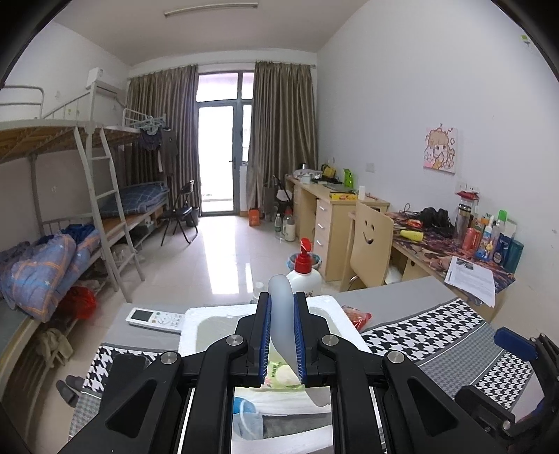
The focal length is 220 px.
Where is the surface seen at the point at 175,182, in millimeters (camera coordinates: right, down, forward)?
(-1752, -1017, 3166)

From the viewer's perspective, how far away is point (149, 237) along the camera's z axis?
2.710 meters

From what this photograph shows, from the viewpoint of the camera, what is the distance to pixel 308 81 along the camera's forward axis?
2.912 m

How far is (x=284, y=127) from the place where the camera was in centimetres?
317.3

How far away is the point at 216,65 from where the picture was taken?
8.601 feet

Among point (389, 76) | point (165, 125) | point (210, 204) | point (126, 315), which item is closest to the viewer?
point (126, 315)

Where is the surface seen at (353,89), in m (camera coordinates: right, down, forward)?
(0.849, -1.805, 1.953)

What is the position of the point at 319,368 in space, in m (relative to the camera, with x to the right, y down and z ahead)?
(0.013, 0.043, 0.064)

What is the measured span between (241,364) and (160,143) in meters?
3.019

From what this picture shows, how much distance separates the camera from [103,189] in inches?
94.45

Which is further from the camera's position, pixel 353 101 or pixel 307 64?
pixel 307 64

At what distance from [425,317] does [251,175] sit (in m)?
3.362

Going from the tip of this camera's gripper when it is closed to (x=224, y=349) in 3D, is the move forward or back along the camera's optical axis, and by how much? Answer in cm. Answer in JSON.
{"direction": "back", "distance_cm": 6.0}

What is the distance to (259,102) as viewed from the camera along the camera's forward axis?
2.972 meters

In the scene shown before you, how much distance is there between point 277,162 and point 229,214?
1.231 metres

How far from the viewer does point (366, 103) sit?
5.830ft

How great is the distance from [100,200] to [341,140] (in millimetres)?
3550

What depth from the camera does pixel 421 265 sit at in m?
0.706

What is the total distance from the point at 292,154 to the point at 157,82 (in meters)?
2.799

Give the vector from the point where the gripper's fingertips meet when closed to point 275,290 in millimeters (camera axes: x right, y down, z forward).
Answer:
(-3, -7, -5)

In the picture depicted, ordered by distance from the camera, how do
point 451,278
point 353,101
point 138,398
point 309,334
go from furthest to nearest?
point 353,101 > point 451,278 > point 309,334 > point 138,398

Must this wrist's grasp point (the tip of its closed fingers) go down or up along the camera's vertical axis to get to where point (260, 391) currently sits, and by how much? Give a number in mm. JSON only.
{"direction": "down", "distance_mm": 154}

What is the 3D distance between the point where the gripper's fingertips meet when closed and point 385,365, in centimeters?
8.0

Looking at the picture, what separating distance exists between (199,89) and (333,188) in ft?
9.592

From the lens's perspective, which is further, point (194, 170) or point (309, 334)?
point (194, 170)

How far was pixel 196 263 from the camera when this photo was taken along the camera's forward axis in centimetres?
212.9

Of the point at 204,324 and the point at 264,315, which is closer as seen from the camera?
the point at 264,315
